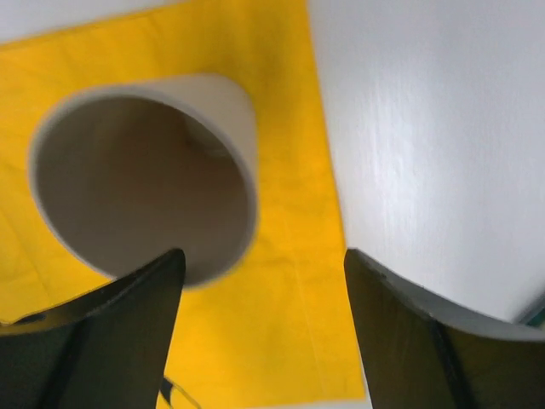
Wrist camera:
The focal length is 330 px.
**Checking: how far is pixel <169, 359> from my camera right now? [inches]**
13.5 inches

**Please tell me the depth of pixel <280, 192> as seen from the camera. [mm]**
256 millimeters

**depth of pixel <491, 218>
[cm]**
25.3 centimeters

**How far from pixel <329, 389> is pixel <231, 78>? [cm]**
31.6 centimeters

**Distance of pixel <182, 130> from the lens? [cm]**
22.9 centimeters

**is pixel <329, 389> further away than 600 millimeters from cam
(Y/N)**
N

